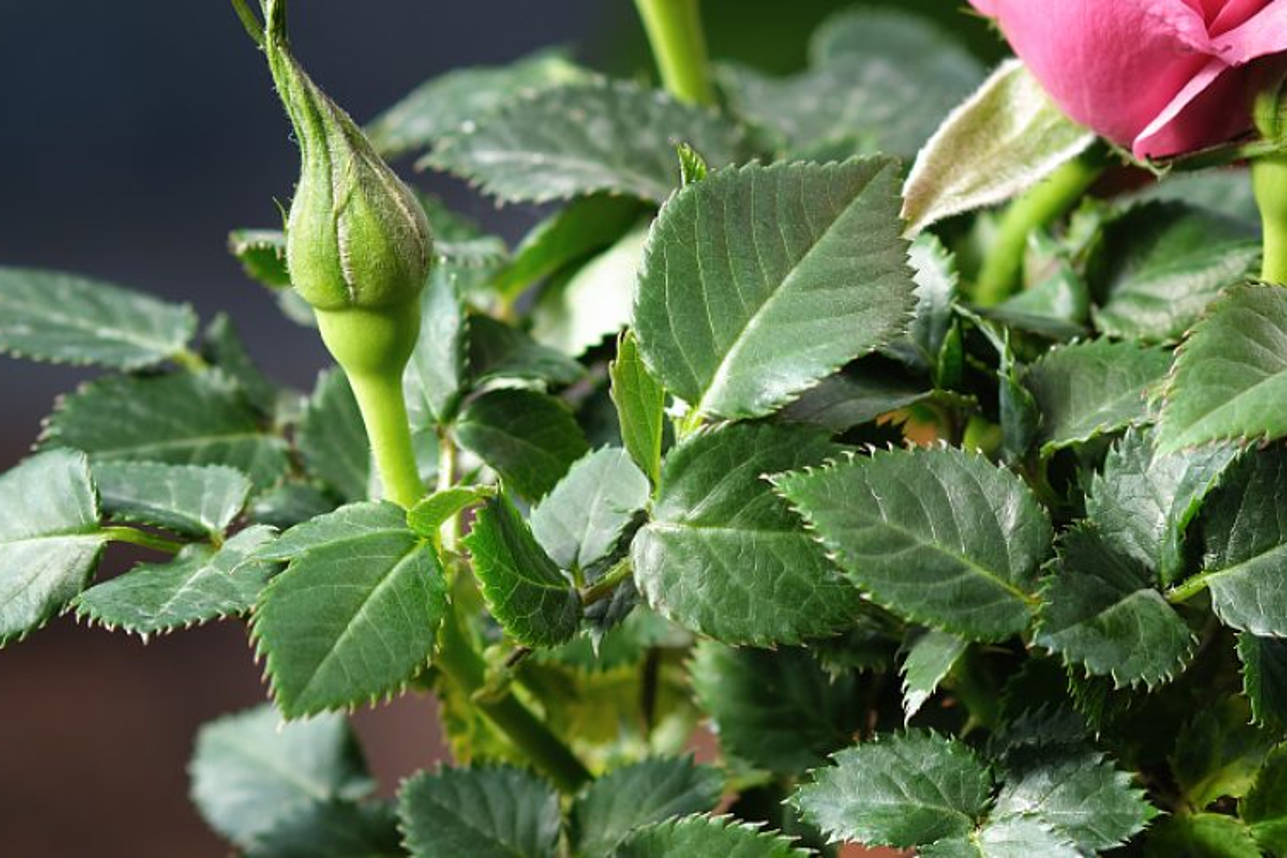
Question: What's the end-to-end length of the serrated green leaf at (591,143) (millimeters)?
Answer: approximately 36 mm

